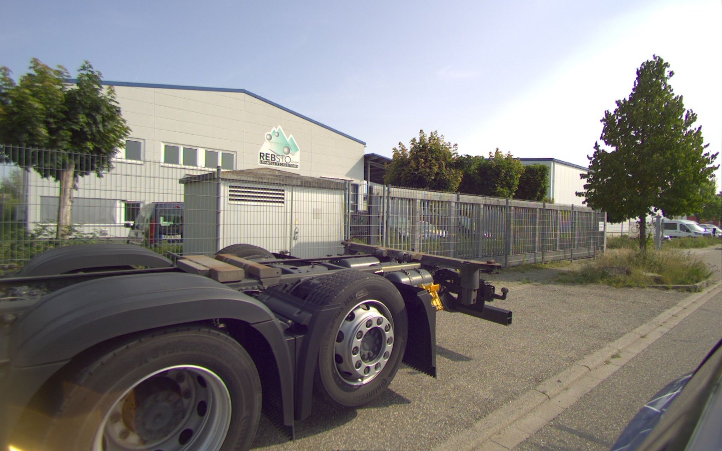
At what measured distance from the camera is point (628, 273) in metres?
9.24

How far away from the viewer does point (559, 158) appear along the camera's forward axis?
118ft

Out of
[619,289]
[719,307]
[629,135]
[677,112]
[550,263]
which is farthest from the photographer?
[550,263]

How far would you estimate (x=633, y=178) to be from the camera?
10.8 m

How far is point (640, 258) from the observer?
1027 centimetres

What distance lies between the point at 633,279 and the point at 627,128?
14.1ft

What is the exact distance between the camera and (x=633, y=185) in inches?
420

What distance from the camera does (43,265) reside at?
2756 millimetres

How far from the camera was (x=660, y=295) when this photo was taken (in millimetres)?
8062

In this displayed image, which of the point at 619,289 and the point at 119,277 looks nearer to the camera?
the point at 119,277

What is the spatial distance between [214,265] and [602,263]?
1106 cm

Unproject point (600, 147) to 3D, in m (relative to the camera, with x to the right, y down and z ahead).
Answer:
(7.06, -2.06, 10.80)

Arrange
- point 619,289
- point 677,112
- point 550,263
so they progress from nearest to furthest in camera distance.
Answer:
point 619,289 → point 677,112 → point 550,263

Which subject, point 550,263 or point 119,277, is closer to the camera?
point 119,277

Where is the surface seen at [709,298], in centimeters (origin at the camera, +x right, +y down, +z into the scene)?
(754, 159, 797)

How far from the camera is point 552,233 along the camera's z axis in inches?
530

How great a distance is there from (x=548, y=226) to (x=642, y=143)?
12.6ft

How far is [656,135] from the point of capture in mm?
10103

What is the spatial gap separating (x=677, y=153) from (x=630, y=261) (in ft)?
9.61

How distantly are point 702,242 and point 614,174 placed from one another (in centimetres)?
2711

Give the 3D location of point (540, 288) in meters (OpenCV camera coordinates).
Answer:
(3.93, 1.39, 7.96)

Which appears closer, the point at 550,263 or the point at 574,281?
the point at 574,281

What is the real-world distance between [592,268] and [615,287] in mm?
1470
